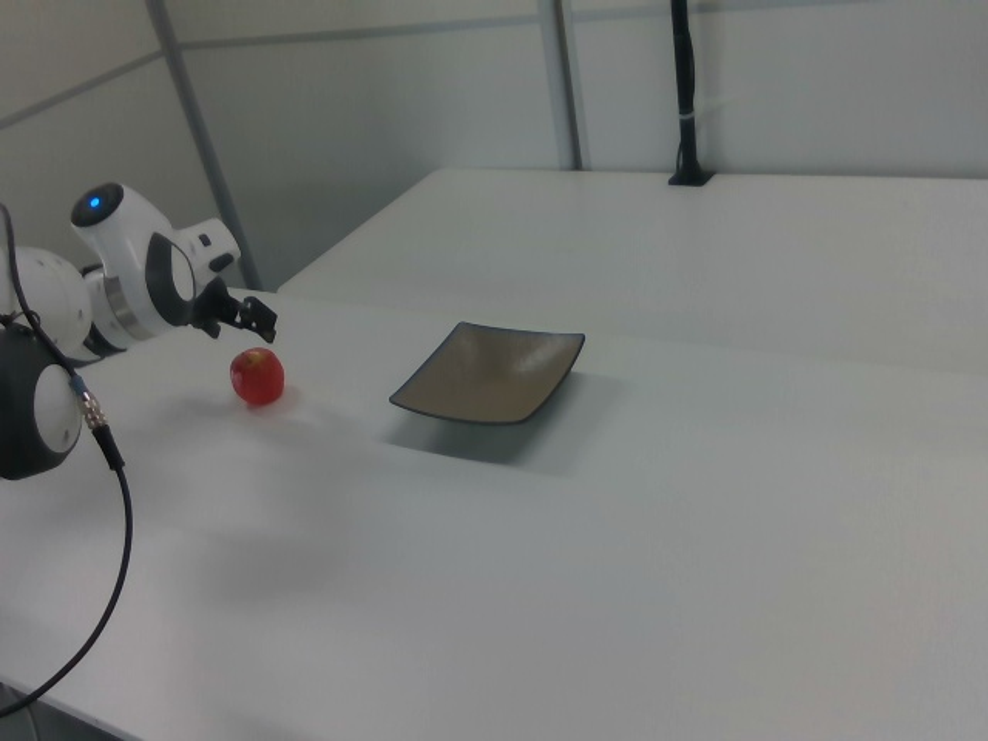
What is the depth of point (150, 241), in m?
1.085
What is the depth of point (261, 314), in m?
1.289
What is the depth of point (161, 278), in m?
1.063
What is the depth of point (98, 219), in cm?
105.6
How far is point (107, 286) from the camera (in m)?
1.058
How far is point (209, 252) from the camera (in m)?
1.191
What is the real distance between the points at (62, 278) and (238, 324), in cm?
46.3
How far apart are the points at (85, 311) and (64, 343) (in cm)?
3.8
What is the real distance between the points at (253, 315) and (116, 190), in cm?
26.1
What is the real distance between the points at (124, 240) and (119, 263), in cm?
2.7
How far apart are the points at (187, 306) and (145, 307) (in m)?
0.052
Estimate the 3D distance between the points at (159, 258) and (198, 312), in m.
0.174
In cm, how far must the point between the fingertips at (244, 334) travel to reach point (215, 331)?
4.5
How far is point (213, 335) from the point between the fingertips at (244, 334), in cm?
4.6
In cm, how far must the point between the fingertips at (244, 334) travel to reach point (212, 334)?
4.7
